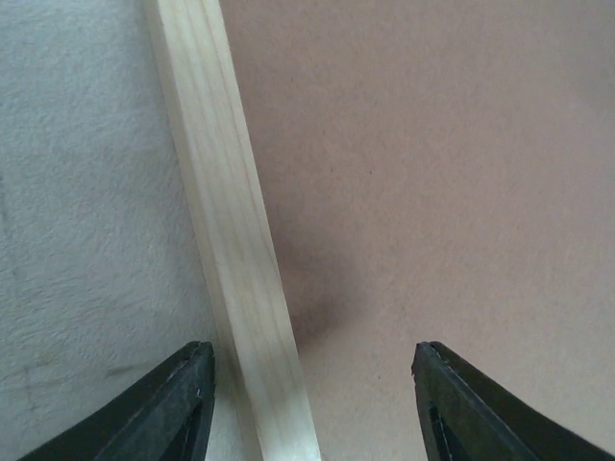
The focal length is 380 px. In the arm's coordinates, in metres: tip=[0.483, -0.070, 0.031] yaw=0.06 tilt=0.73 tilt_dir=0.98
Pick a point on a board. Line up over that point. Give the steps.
Board: at (432, 172)
Going straight down, the gripper lands at: (305, 361)
Gap right in the image ≈ 0.061 m
Gap up in the image ≈ 0.061 m
Image right, in the arm's axes = (cos(yaw), sin(yaw)) = (cos(0.06), sin(0.06)) = (0.998, 0.060)
Image up, in the arm's axes = (-sin(yaw), cos(yaw)) = (-0.060, 0.998)
Move = gap right * image right + gap up * image up = 0.061 * (0.998, 0.060) + 0.061 * (-0.060, 0.998) = (0.057, 0.065) m
Target = tip + move = (0.483, -0.070) + (0.057, 0.065) = (0.540, -0.005) m
Distance to move = sqrt(0.057^2 + 0.065^2) = 0.086 m
Lined up before moving (within 0.02 m)? 0.086 >= 0.02, so no
